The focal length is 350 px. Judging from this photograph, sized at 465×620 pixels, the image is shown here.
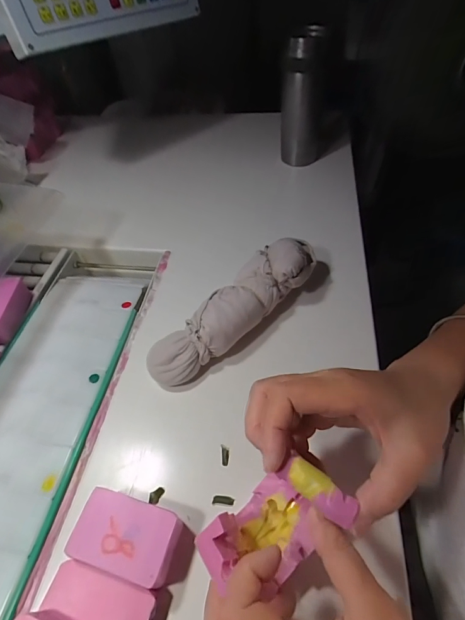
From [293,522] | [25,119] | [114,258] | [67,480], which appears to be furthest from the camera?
[25,119]

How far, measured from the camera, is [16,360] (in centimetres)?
35.6

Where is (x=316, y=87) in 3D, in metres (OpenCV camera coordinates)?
(0.130, -0.343, 0.541)

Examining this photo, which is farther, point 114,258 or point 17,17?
point 114,258

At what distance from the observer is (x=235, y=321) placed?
332 mm

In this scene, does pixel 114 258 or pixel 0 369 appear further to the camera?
pixel 114 258

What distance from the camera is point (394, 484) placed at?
0.631 feet

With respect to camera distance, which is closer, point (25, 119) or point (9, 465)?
point (9, 465)

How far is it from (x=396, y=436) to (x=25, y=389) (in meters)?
0.32

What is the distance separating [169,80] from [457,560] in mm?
1086

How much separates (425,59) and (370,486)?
39.33 inches

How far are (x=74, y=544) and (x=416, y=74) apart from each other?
111.0cm

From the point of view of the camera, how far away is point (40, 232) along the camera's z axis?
476mm

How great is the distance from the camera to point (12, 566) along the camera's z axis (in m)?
0.25

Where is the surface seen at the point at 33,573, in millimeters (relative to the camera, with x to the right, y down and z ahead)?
(-143, 189, 251)

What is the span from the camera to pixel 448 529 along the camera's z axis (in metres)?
0.24

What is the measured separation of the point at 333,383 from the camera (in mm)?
212

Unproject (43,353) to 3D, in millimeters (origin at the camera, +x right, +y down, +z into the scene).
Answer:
(-194, 45, 359)

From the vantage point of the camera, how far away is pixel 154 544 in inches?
9.35

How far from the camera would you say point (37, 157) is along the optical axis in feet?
2.13

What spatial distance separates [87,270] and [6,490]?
0.28 metres

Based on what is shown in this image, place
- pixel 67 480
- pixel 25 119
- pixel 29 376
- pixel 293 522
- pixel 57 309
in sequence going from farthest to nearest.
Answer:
1. pixel 25 119
2. pixel 57 309
3. pixel 29 376
4. pixel 67 480
5. pixel 293 522

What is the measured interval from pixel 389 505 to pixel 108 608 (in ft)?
0.63
